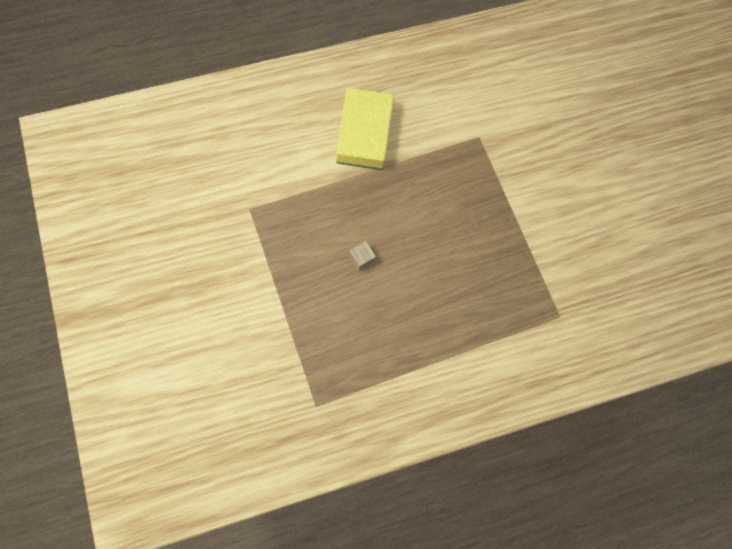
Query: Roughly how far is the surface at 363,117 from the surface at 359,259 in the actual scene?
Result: 21 centimetres.
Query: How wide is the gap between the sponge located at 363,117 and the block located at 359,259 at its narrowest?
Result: 12 centimetres.
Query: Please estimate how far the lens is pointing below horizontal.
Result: 74 deg.
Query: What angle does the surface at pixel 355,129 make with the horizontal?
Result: 0 deg.
